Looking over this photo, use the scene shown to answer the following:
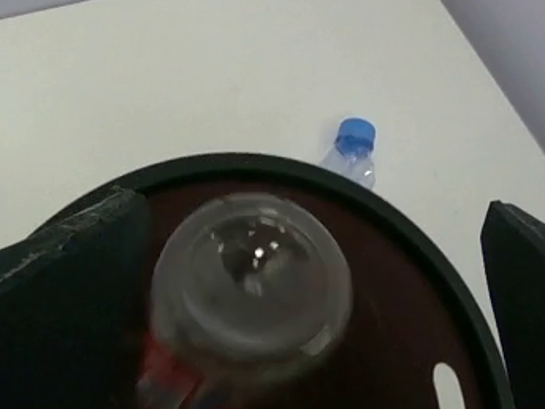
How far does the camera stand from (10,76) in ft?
1.558

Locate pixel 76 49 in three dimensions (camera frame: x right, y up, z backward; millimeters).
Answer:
(-154, 123, -500)

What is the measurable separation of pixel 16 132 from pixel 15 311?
39.9 cm

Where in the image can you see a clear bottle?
(251, 273)

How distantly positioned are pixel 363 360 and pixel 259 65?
33.6cm

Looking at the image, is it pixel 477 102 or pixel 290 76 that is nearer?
pixel 290 76

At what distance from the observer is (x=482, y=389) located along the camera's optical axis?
0.797 ft

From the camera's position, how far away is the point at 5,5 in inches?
18.85

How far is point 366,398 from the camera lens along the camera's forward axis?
285mm

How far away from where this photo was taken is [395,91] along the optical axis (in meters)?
0.596

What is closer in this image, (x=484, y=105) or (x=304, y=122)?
(x=304, y=122)

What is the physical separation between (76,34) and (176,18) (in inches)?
3.37

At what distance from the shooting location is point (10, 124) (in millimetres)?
463

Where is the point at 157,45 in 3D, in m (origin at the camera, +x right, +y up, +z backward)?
(-0.096, 0.134, -0.526)

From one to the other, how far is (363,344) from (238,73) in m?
0.323

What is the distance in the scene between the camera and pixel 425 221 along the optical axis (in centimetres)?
55.2

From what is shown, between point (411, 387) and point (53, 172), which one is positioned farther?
point (53, 172)

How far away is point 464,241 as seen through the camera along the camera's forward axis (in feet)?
1.834
